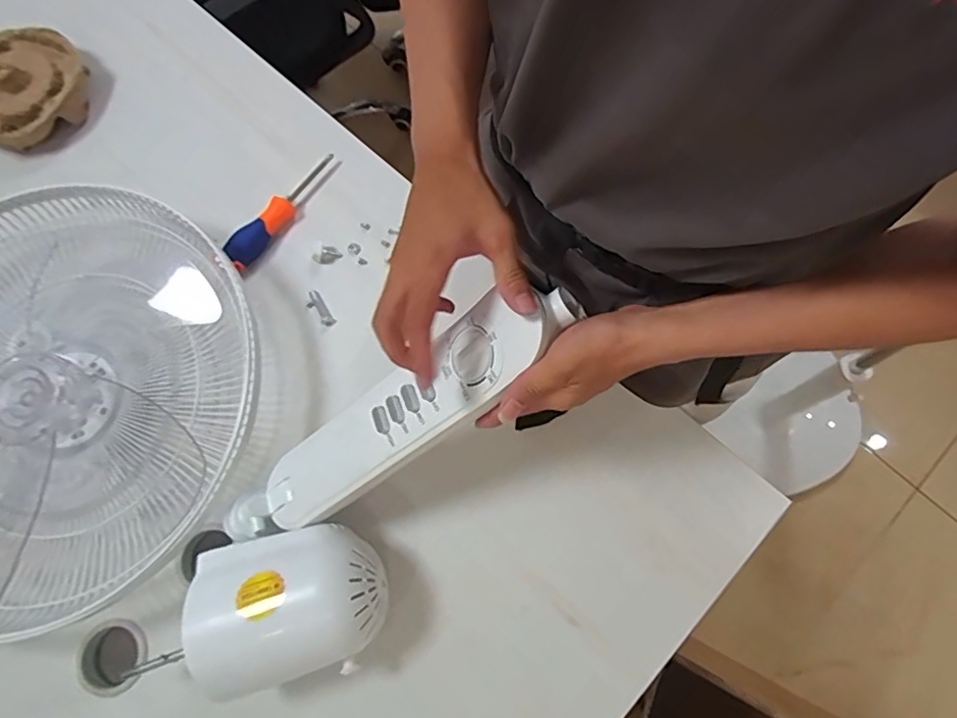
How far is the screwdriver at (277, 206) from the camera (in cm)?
68.4
